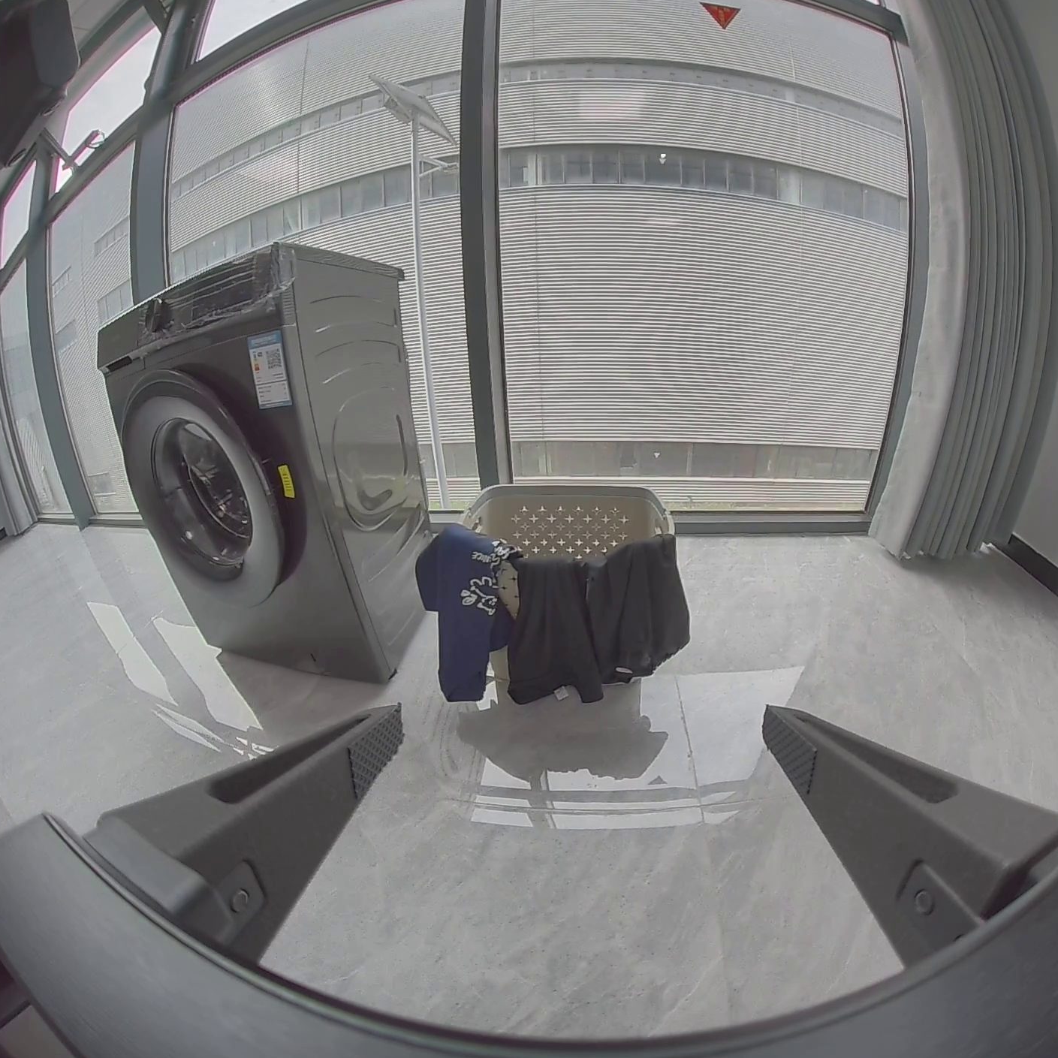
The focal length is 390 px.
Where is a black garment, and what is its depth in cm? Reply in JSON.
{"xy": [639, 612], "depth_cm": 61.6}
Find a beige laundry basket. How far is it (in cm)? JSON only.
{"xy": [568, 520], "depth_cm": 87.5}
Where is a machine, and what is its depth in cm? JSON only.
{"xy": [258, 384], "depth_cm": 47.3}
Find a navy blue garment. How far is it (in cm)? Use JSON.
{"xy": [459, 564], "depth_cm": 61.8}
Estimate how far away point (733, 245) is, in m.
1.031
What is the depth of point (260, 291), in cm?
40.7
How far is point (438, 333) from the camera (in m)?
1.156
